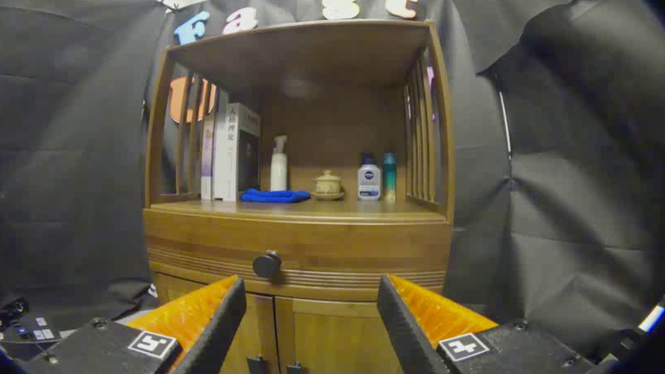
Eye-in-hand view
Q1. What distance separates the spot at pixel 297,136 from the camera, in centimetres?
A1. Maybe 75 cm.

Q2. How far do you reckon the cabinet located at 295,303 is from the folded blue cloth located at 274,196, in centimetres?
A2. ~31 cm

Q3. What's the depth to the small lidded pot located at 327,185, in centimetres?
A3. 67 cm, roughly.

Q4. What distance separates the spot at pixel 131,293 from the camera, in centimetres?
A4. It's 100 cm away.

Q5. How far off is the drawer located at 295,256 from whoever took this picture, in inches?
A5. It's roughly 15 in from the lens.

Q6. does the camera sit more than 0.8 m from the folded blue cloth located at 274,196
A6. No

